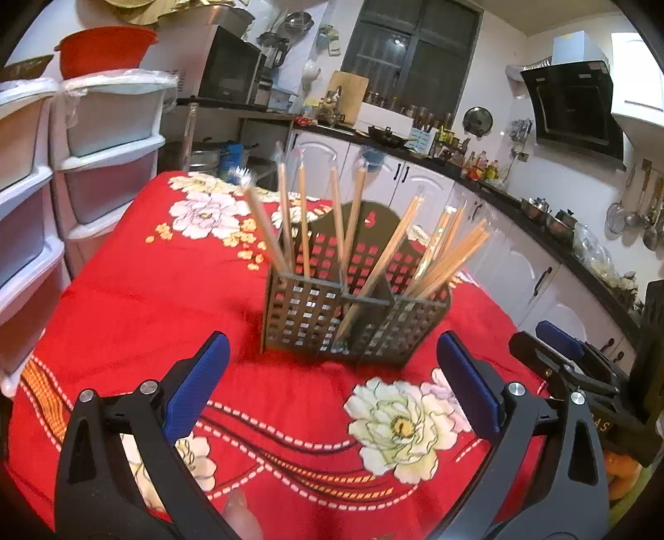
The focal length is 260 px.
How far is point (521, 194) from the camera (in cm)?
150.9
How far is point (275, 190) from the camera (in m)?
1.791
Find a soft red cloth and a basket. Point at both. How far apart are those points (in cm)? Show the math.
Soft red cloth: at (144, 304), depth: about 24.0 cm
Basket: at (303, 310), depth: about 22.8 cm
Difference across the image: about 19.5 cm
Depth difference = 24.0 - 22.8 = 1.2 cm
Total distance = sqrt(difference across the image^2 + depth difference^2) = sqrt(19.5^2 + 1.2^2) = 19.5 cm
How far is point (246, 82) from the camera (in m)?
0.802
